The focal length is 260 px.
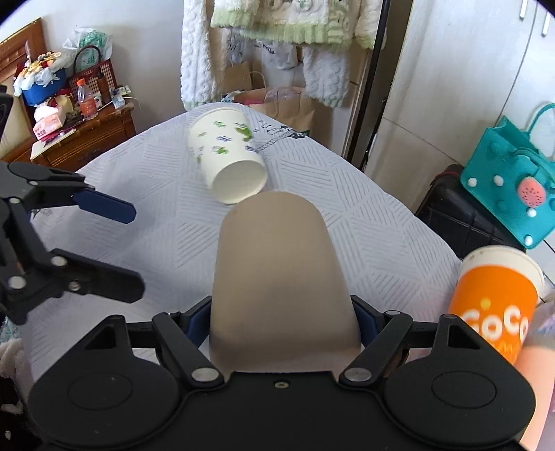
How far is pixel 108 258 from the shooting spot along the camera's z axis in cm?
19.9

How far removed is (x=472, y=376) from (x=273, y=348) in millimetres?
65

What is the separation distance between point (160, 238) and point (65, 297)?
0.113 metres

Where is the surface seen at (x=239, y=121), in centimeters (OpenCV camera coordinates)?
(-4.0, -11.5, 22.5)

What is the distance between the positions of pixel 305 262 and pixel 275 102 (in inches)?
35.21

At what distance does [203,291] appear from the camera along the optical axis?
0.626 ft

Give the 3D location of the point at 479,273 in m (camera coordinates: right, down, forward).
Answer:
(0.152, 0.024, 0.153)

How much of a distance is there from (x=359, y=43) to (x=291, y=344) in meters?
0.833

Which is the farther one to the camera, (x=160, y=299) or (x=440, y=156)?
(x=440, y=156)

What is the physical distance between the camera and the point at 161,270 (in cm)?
19.8

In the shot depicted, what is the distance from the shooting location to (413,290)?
202 mm

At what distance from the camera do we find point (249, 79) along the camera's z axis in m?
1.193

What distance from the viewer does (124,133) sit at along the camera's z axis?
2.669ft

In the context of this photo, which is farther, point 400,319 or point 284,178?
point 284,178

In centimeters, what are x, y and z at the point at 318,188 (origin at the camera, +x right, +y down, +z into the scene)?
(3.9, -5.5, 26.2)

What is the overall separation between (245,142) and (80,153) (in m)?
0.925

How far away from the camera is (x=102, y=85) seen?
687 mm

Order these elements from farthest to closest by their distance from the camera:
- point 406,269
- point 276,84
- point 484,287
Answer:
point 276,84
point 406,269
point 484,287

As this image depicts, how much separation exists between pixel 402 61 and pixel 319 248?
0.796 metres

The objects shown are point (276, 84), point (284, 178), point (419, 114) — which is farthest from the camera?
point (276, 84)

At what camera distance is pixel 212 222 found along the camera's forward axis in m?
0.229

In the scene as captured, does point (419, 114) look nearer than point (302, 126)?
Yes

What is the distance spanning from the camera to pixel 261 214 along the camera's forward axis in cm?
13.4
